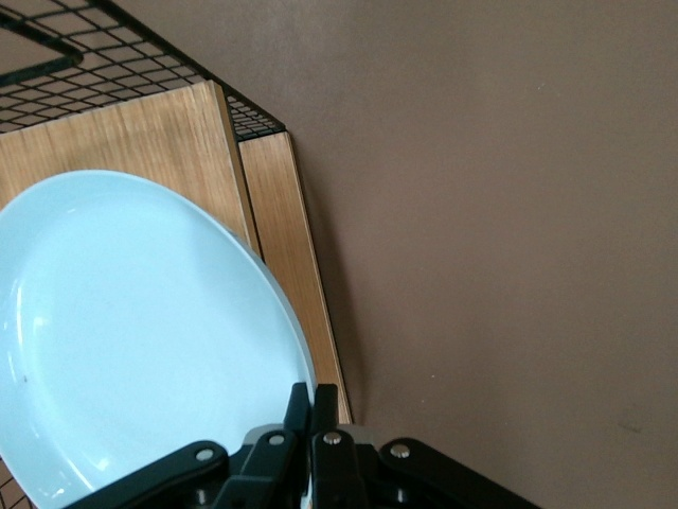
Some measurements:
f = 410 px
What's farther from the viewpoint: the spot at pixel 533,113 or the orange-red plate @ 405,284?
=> no orange-red plate in view
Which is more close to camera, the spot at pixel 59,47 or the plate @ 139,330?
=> spot at pixel 59,47
